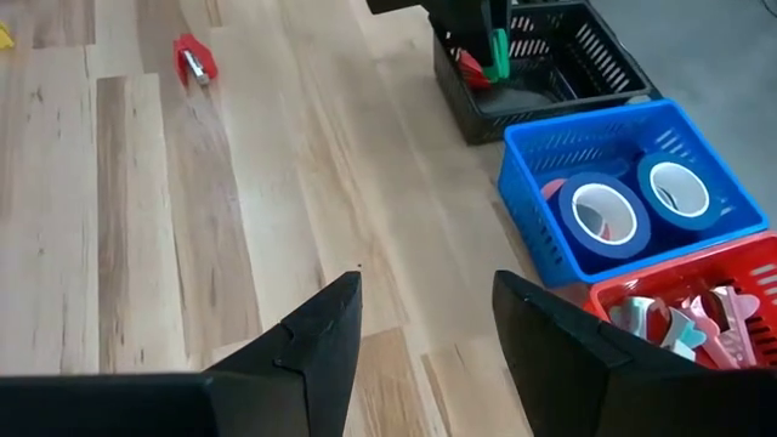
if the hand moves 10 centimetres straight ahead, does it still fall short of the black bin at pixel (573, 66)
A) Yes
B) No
A)
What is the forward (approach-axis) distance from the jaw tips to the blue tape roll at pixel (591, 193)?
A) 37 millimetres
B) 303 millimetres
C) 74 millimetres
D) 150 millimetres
D)
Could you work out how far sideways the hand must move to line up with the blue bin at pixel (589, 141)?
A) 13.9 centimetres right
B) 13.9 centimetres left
A)
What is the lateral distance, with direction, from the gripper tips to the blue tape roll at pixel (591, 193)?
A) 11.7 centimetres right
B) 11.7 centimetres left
A)
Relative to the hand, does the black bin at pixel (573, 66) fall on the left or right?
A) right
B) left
A)
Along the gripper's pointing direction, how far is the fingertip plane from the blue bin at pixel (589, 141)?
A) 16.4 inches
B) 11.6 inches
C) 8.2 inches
C)
